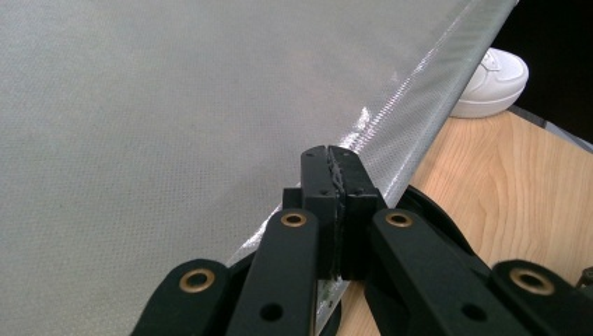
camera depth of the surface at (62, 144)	11 cm
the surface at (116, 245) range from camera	10 cm
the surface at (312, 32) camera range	17 cm
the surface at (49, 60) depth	13 cm
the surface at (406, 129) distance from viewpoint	13 cm
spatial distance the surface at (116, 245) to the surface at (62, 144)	5 cm
